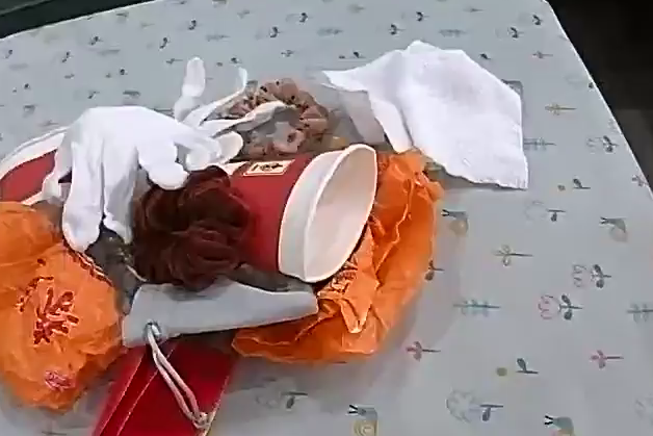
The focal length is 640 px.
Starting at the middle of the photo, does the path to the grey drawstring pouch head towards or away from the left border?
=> towards
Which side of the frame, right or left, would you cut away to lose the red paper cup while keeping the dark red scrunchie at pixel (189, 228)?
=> right
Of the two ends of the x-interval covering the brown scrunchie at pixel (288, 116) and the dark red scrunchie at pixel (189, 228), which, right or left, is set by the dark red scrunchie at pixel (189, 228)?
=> left
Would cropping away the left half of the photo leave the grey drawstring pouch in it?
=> no
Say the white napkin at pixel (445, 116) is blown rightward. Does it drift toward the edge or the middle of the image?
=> the edge
